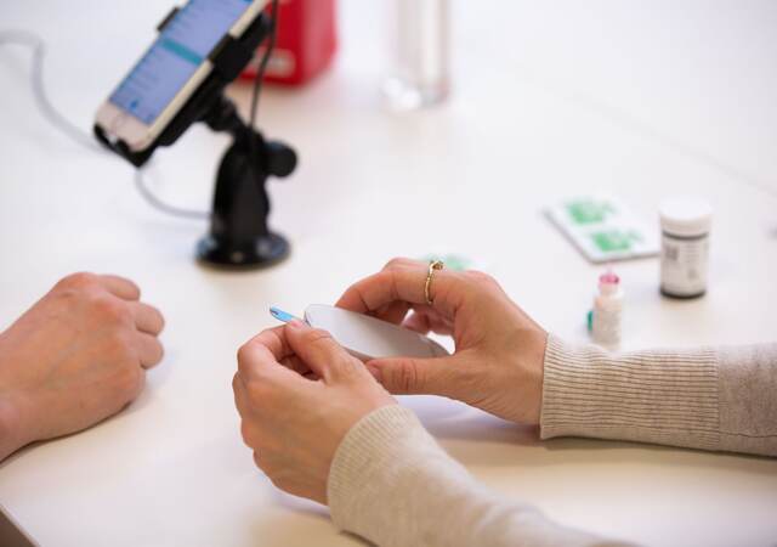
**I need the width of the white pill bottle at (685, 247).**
2.7 cm

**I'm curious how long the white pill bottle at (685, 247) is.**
5.5 cm

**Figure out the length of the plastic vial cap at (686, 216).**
3.0 cm

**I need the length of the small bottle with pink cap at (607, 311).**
4.3 cm

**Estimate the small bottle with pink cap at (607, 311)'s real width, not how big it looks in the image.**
1.6 cm

